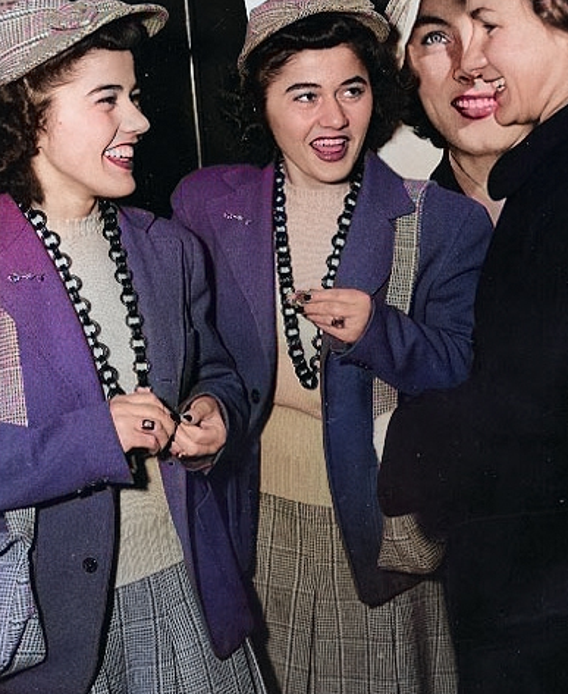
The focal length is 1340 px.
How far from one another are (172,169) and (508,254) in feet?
1.99

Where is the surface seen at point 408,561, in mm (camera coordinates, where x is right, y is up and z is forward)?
(218, -375, 2340)

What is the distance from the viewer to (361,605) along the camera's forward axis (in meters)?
2.37

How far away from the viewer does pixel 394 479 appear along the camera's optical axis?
7.60ft

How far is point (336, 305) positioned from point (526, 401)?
1.18 feet

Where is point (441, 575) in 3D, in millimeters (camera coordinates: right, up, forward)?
(274, -400, 2331)

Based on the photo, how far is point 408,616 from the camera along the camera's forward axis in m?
2.35

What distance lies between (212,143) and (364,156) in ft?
0.90

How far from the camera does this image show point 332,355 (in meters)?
2.30

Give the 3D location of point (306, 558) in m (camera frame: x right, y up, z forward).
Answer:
(0.04, -0.37, 2.37)

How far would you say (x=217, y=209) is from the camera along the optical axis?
2.36m

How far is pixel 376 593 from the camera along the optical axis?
2.36 m

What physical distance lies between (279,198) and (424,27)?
15.0 inches

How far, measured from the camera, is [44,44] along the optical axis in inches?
88.3

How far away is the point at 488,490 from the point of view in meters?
2.28

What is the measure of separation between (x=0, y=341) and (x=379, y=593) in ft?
2.57

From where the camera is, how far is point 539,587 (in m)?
2.29

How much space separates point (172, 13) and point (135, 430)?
2.37 feet
